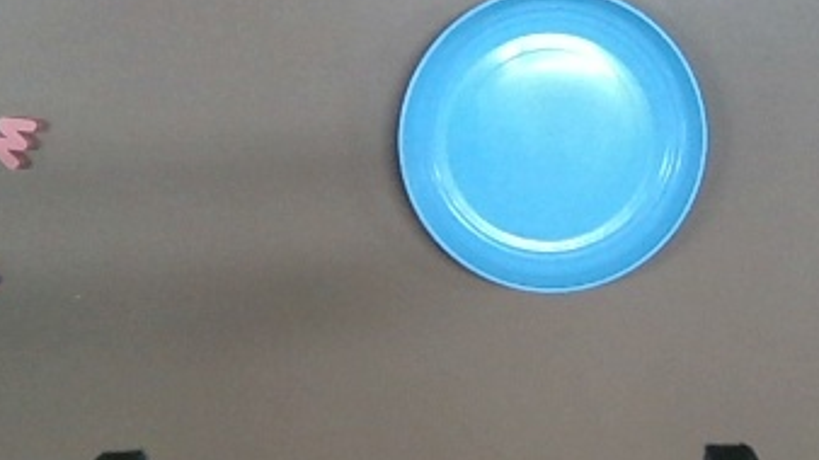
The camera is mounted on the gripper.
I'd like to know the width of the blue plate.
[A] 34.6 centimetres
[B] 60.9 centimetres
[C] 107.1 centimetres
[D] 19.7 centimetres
[D] 19.7 centimetres
